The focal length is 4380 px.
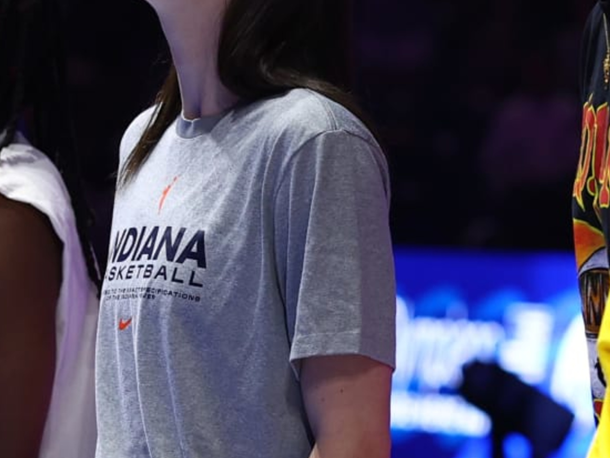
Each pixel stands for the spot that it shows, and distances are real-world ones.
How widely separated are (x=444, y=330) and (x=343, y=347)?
12.8 meters

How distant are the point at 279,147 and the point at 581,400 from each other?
1179 cm

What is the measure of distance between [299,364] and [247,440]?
119 millimetres

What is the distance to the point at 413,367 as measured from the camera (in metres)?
18.4

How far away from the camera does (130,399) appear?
5714 millimetres

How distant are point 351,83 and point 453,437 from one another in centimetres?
1239

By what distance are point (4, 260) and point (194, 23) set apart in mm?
481

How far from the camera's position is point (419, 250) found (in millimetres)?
18506

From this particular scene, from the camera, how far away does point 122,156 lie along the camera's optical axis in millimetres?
6359

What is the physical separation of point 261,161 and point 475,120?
15.3 metres

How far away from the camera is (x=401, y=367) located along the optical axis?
18486mm

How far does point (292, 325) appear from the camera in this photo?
552 centimetres

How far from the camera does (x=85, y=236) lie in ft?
21.7

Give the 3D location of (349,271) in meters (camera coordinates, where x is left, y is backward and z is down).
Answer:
(-0.06, -5.48, 0.05)

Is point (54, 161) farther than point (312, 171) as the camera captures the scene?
Yes

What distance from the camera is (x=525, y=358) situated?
17.7 metres

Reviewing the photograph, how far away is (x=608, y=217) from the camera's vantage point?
18.5 ft

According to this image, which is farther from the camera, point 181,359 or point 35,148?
point 35,148

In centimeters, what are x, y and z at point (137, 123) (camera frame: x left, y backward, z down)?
(24, -635, -15)

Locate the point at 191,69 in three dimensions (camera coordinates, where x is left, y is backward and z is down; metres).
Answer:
(0.16, -6.00, -0.22)
